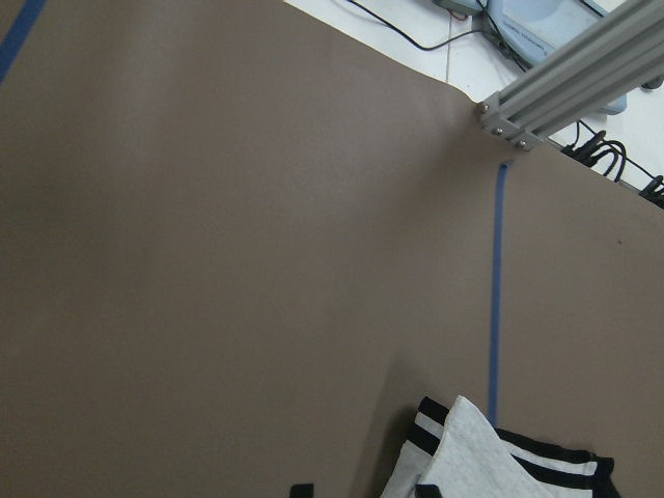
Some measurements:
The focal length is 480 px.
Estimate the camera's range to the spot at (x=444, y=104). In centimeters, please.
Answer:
46.2 centimeters.
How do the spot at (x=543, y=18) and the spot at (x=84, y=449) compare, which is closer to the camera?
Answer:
The spot at (x=84, y=449).
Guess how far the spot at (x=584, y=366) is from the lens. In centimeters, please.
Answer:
44.9 centimeters.
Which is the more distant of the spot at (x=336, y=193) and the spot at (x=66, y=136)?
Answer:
The spot at (x=336, y=193).
